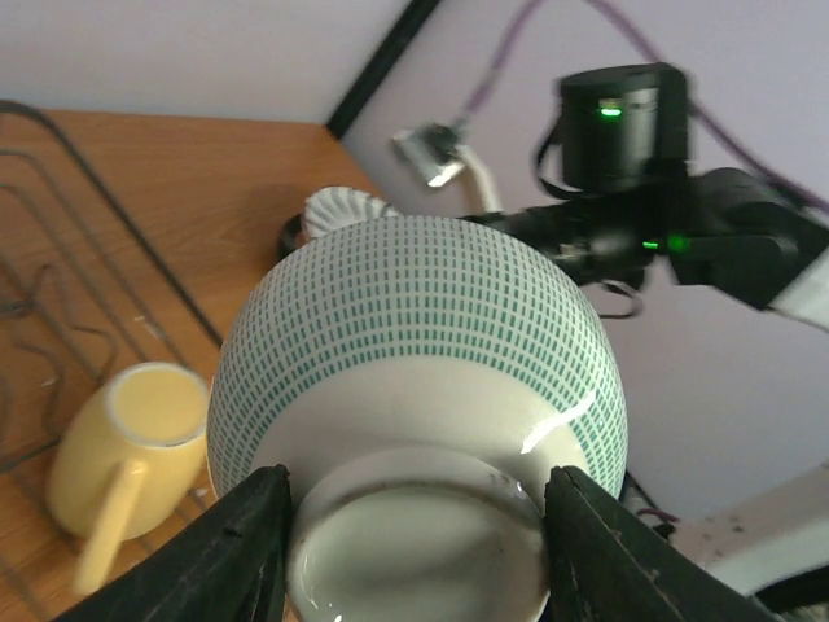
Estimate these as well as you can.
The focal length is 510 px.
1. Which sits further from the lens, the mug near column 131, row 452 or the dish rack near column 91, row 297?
the dish rack
